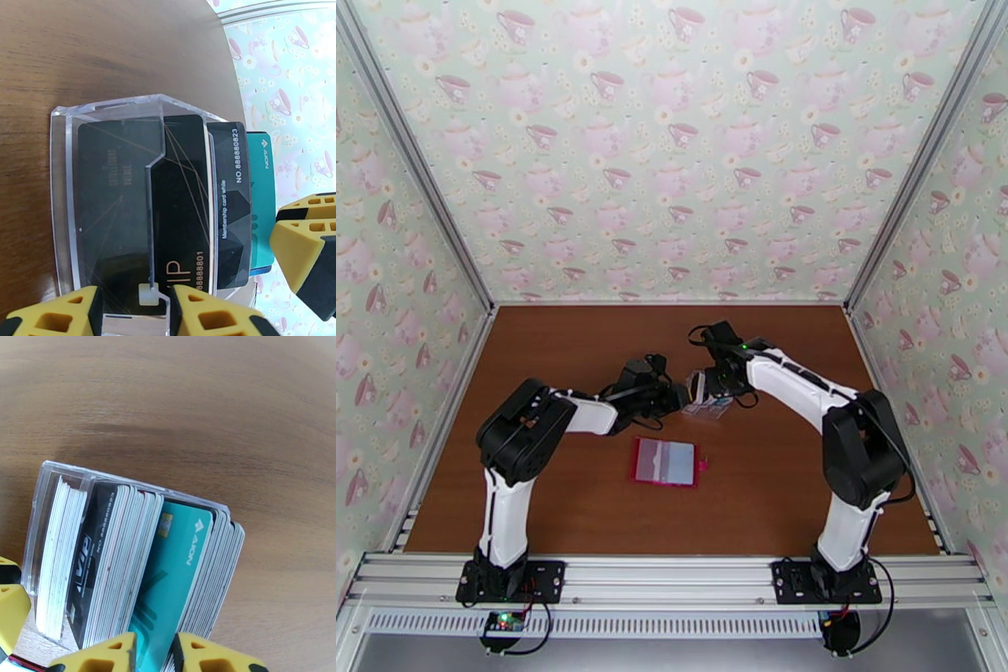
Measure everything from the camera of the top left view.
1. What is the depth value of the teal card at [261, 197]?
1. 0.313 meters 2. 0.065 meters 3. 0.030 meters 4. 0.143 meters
4
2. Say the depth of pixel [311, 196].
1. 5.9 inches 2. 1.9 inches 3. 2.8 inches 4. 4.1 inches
1
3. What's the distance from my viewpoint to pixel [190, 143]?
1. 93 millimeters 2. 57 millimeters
1
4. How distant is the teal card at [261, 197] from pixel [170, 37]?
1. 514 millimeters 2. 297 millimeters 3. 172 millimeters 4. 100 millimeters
3
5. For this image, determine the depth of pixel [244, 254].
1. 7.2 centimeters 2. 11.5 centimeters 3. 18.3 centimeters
2
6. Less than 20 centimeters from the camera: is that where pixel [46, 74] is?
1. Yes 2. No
1
